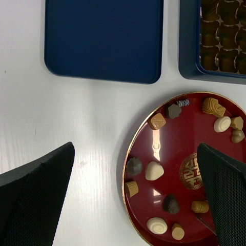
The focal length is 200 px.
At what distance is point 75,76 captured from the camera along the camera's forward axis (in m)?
0.323

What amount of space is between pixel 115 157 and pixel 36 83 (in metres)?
0.168

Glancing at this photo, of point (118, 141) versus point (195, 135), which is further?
point (195, 135)

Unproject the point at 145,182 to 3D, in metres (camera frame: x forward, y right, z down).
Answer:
(0.351, 0.041, 0.105)

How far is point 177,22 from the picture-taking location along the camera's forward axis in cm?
36.4

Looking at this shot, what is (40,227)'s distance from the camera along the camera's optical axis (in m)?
0.101

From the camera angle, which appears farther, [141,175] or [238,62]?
[238,62]

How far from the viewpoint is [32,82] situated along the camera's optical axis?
308mm

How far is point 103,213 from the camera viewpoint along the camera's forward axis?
1.110ft

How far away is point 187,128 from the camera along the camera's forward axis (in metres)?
0.369

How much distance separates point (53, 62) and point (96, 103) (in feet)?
0.289

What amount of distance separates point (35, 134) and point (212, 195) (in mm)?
269

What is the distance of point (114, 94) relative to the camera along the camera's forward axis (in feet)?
1.110

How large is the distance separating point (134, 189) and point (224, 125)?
0.693 feet

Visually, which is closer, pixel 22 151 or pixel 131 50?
pixel 22 151

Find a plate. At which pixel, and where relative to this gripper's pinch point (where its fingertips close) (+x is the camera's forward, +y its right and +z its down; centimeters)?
(180, 141), offset (21.8, 9.8, 1.5)

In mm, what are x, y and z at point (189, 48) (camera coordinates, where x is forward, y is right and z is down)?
(328, 112, -125)

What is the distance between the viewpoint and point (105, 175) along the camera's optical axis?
0.338 meters
